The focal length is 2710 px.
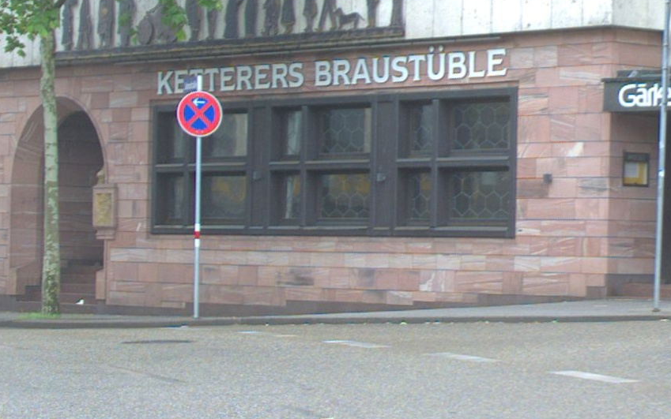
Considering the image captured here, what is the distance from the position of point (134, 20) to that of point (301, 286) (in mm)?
6241

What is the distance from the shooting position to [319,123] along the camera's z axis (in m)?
44.0

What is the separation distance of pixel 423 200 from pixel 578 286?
12.4 ft

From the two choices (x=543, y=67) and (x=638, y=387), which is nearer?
(x=638, y=387)

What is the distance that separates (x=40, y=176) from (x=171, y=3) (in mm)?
5436

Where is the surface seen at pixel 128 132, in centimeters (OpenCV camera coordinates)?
(-363, -135, 4770)

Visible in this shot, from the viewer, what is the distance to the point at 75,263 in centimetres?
4154

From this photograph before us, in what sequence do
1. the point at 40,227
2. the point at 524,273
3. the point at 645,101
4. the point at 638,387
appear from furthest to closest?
the point at 40,227
the point at 524,273
the point at 645,101
the point at 638,387

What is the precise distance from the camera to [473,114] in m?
40.8

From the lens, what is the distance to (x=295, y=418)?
63.3 ft

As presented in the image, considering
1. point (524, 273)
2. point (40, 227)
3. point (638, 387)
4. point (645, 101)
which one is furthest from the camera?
point (40, 227)

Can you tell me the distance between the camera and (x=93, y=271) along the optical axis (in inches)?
1988

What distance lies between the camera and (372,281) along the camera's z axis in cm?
4216

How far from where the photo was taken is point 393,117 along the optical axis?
4216 cm

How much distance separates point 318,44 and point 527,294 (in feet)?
19.9

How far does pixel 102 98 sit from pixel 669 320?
1872 centimetres

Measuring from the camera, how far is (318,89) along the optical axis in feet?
142

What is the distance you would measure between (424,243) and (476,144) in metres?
1.73

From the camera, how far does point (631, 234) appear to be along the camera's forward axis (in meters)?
37.7

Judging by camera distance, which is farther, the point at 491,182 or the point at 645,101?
the point at 491,182

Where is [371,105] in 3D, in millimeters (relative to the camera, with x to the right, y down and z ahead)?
(559, -1614, 42264)

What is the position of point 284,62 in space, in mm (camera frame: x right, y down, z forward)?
(-833, -2384, 44195)
